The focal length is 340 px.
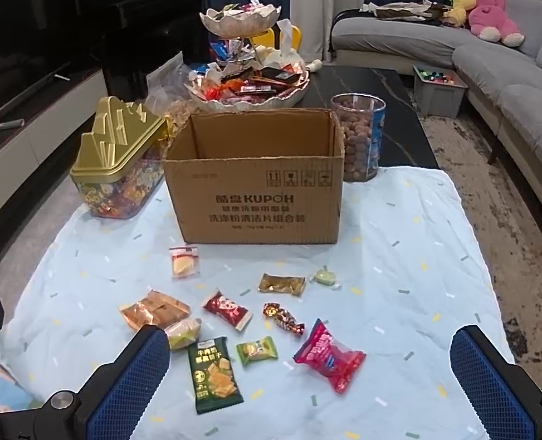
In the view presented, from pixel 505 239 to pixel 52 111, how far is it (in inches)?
77.80

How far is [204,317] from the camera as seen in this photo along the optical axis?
16.71 inches

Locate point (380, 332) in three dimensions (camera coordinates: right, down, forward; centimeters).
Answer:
(13.0, 13.6, 38.4)

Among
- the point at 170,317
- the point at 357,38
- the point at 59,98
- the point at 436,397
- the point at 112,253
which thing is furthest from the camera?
the point at 357,38

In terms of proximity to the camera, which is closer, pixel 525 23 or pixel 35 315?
pixel 35 315

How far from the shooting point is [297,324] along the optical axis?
39.4 centimetres

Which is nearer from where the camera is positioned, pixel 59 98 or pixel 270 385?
pixel 270 385

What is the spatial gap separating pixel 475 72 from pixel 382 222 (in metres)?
1.36

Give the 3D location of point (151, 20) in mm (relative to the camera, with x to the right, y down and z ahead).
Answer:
(-811, -1278, 1866)

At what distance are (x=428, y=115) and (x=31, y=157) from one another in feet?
6.66

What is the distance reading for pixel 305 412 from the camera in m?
0.32

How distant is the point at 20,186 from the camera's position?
121.0cm

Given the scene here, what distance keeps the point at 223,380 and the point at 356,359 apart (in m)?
0.15

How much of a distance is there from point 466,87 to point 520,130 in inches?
27.65

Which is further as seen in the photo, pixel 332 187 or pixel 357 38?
pixel 357 38

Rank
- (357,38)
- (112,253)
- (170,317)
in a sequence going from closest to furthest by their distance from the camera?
(170,317) → (112,253) → (357,38)

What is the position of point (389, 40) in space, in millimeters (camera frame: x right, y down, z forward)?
(672, -1066, 1744)

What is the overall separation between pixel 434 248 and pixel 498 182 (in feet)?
3.50

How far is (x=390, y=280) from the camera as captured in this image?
44.1 centimetres

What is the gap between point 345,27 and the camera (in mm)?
1863

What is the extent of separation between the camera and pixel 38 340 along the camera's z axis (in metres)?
0.40

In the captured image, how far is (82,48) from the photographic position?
1.62 metres

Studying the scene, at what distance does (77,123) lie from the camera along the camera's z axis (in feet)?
5.07
